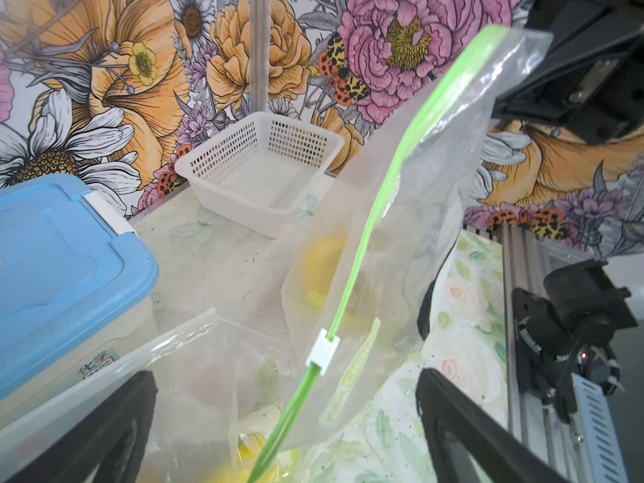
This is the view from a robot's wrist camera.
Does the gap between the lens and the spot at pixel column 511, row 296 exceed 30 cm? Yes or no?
Yes.
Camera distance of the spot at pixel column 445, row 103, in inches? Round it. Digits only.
5
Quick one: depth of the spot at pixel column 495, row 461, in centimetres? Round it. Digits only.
7
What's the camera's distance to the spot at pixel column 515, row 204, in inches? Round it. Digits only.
28
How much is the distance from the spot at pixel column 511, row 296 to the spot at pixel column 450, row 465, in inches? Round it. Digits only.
23
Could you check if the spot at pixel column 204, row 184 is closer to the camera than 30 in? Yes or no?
Yes.
